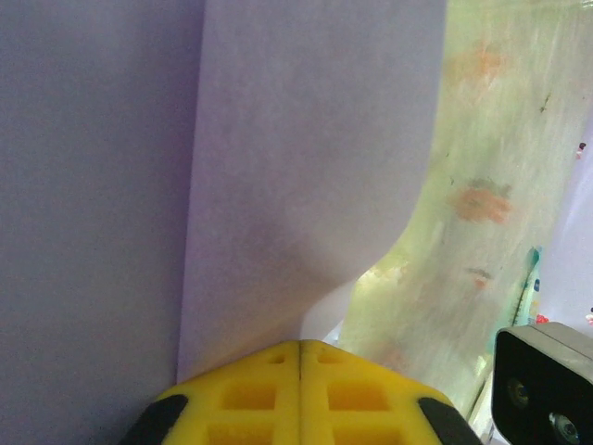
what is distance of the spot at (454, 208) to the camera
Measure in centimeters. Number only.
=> 17.0
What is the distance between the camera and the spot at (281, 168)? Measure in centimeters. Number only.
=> 7.6
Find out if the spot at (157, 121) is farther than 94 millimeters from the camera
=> No.
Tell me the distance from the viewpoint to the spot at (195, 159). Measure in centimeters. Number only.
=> 6.1
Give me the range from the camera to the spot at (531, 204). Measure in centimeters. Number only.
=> 33.8
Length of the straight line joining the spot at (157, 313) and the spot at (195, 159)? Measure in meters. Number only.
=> 0.027
